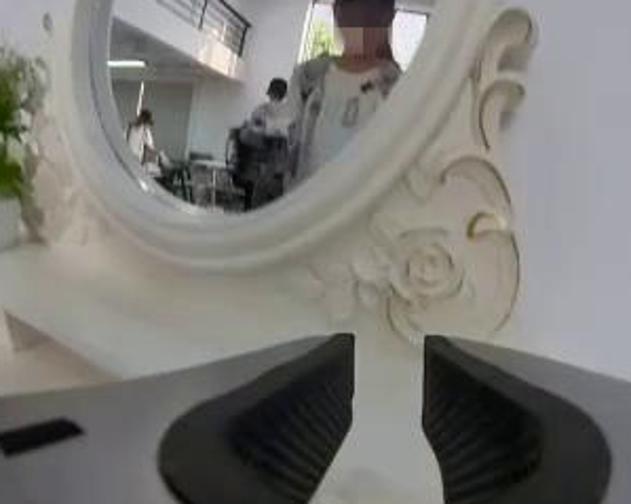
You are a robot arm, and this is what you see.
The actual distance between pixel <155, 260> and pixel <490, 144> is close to 36 centimeters.
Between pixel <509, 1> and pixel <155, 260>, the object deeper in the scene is pixel <155, 260>.
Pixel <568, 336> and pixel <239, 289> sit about 33 centimeters from each other.
